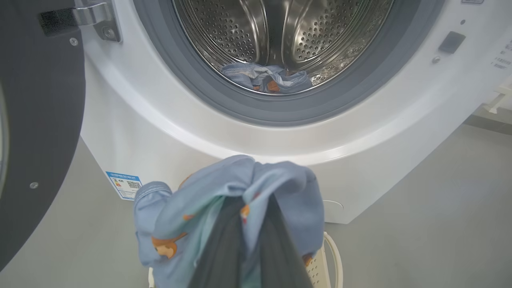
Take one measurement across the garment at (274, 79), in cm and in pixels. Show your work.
Physical size: about 14.7 cm
Edges: (222, 74), (311, 83)
Size in the image = sqrt((311 - 222)^2 + (83 - 74)^2) = 89 px
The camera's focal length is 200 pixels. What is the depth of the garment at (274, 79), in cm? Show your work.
Distance = focal length * physical size / size in the image = 200 * 14.7 / 89 = 33.0 cm
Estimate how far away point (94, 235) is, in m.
0.399
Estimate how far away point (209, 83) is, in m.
0.259
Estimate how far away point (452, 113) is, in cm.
25.4
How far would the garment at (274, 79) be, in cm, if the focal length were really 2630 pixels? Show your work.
Distance = focal length * physical size / size in the image = 2630 * 14.7 / 89 = 434.4 cm
